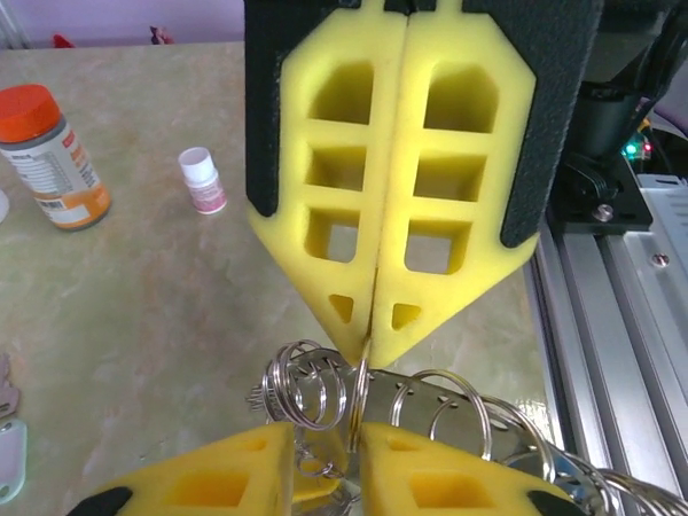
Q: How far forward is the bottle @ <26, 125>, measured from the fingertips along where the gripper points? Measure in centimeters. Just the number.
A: 26
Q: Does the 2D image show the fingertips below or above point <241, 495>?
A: above
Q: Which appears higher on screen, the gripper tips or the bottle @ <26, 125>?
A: the bottle @ <26, 125>
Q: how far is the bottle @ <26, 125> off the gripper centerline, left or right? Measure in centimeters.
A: left: 22
